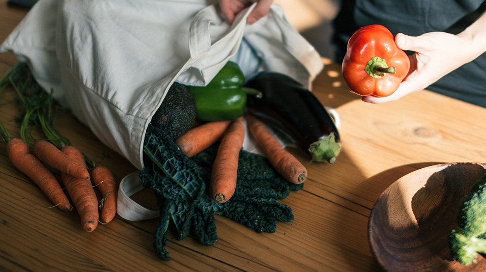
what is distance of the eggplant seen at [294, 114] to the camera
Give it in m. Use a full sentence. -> Relative to the camera, the eggplant seen at [294, 114] sits at a depth of 1.00 m.
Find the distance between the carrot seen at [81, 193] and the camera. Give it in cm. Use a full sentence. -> The carrot seen at [81, 193] appears at a camera distance of 89 cm.
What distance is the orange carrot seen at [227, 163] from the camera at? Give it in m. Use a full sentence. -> The orange carrot seen at [227, 163] lies at roughly 0.91 m from the camera.
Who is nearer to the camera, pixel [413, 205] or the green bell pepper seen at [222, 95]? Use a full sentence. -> In the depth comparison of pixel [413, 205] and the green bell pepper seen at [222, 95], the closer one is pixel [413, 205].
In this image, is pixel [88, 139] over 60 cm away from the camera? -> yes
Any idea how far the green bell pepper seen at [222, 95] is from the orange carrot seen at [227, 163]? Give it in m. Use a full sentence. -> The vector from the green bell pepper seen at [222, 95] to the orange carrot seen at [227, 163] has a length of 0.14 m.
